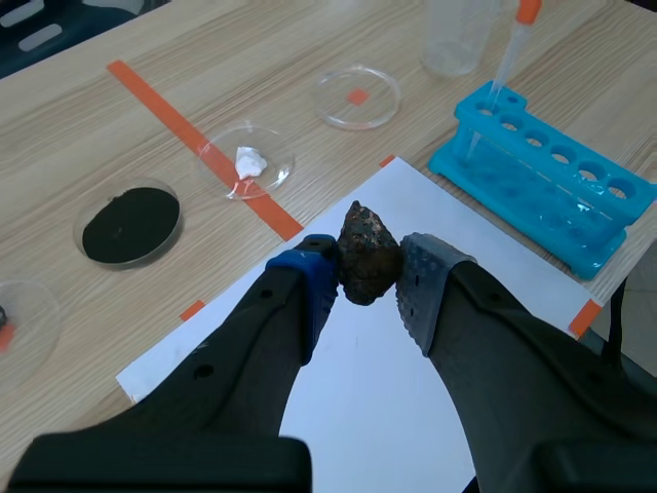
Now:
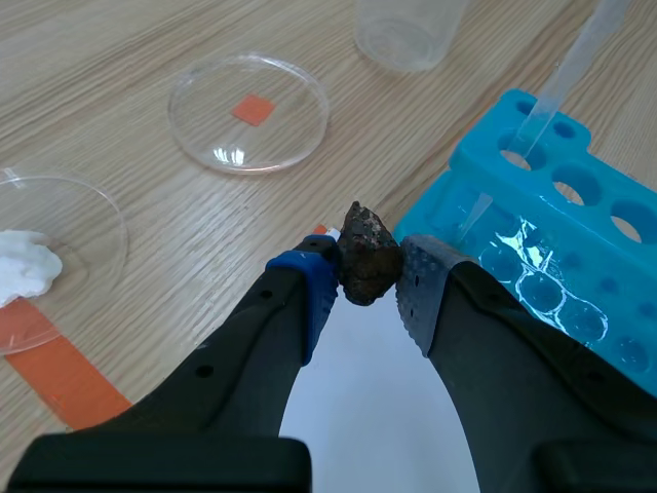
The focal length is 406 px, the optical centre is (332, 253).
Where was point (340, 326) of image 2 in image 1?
[398, 200]
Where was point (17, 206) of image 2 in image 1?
[242, 139]
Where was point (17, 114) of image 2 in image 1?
[237, 97]
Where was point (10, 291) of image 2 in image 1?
[247, 171]
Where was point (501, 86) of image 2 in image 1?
[513, 84]
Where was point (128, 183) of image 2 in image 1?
[293, 131]
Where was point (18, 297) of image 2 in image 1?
[250, 175]
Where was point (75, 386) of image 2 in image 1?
[274, 213]
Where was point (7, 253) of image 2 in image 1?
[246, 154]
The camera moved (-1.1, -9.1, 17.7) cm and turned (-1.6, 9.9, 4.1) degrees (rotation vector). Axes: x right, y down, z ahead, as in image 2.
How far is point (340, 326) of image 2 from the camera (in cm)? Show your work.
Same point in image 1: (398, 200)
Lens distortion: small
With the camera's turn undone = (398, 200) rotated by (1.6, -9.9, -4.1) degrees = (323, 187)
Shift in y = 187 - 326 = -139 px
Pixels from centre = 187 - 253 = -66 px
Depth = (focal length * move down - pixels from centre * move ahead) / shift = (406 * (-9.1) - (-66) * 17.7) / (-139) = (-3694.6 - (-1168.2)) / (-139) = -2526.4 / (-139) = 18.2 cm
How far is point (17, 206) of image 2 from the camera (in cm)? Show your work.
Same point in image 1: (242, 139)
Lens distortion: small
With the camera's turn undone = (242, 139) rotated by (1.6, -9.9, -4.1) degrees = (154, 129)
Shift in x = 154 - 17 = 137 px
Pixels from centre = 154 - 332 = -178 px
Depth = (focal length * move right - pixels from centre * move ahead) / shift = (406 * (-1.1) - (-178) * 17.7) / 137 = (-446.6 - (-3150.6)) / 137 = 2704 / 137 = 19.7 cm
